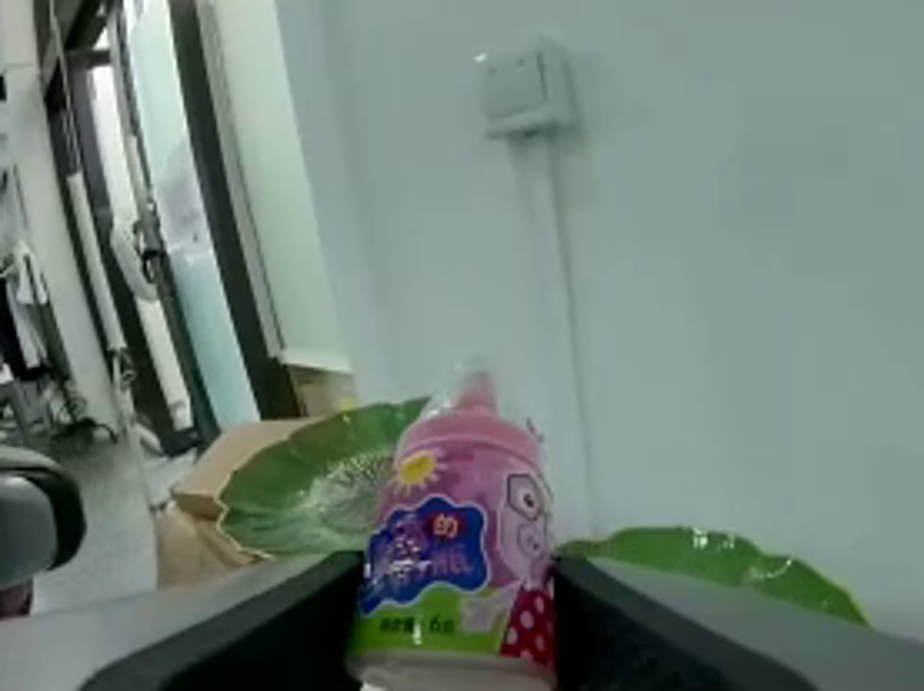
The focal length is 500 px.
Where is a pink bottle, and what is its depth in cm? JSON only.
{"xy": [455, 612], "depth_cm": 7.8}
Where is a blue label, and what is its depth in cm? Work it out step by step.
Pixel: (425, 549)
Opposite edges: (411, 508), (426, 587)
Size in pixels = √((426 − 411)² + (587 − 508)²) = 80 px
True size ≈ 1.5 cm
Depth = focal length × true size / size in pixels = 500 × 1.5 / 80 = 9.4 cm
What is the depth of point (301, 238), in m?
1.396
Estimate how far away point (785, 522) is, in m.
0.435
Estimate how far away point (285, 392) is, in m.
1.705
